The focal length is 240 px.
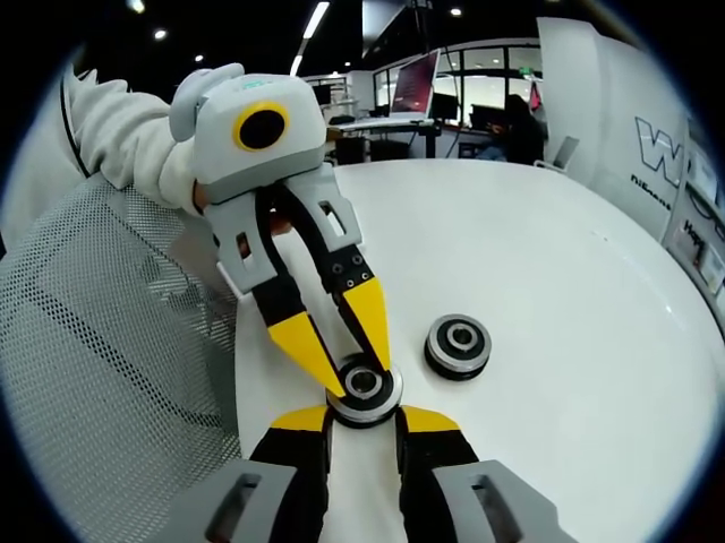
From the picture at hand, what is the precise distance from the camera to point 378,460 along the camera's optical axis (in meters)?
0.103

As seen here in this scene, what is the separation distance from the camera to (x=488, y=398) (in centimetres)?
12.4

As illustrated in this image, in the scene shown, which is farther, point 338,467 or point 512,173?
point 512,173

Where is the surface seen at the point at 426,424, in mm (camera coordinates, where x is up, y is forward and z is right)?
(-55, 84, 25)

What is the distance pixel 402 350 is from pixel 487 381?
0.204 ft

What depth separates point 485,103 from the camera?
2284 mm

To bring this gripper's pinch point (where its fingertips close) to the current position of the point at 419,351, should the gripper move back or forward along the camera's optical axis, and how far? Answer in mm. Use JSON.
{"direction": "forward", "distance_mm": 29}

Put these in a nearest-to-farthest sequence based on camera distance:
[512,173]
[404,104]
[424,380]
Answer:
[424,380]
[512,173]
[404,104]

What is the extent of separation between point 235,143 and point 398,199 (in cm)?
29.4

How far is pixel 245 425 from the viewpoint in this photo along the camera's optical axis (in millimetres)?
116

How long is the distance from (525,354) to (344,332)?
13.6 centimetres

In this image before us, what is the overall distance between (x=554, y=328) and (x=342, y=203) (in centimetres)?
19.6

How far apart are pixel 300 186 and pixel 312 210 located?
0.061ft

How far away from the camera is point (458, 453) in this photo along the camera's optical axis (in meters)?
0.061

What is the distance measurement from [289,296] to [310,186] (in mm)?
67

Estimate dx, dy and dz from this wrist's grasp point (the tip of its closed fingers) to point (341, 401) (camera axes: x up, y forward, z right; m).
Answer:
(0.004, -0.012, -0.016)

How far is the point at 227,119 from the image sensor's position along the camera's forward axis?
73mm

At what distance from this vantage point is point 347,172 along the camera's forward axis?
0.483m

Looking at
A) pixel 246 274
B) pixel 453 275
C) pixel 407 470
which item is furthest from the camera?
pixel 453 275

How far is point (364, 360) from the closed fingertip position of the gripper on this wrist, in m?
0.022

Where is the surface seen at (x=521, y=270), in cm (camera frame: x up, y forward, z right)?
(1.8, 21.4, 16.5)

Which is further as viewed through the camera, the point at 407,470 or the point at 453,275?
the point at 453,275

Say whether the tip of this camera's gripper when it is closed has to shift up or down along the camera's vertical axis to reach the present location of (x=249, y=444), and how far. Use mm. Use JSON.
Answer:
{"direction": "down", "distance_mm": 30}

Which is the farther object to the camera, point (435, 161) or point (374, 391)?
point (435, 161)

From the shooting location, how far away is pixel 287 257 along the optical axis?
0.242m

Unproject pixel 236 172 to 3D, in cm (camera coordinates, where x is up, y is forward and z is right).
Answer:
(5.7, 9.6, -6.4)

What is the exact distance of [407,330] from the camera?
16.8cm
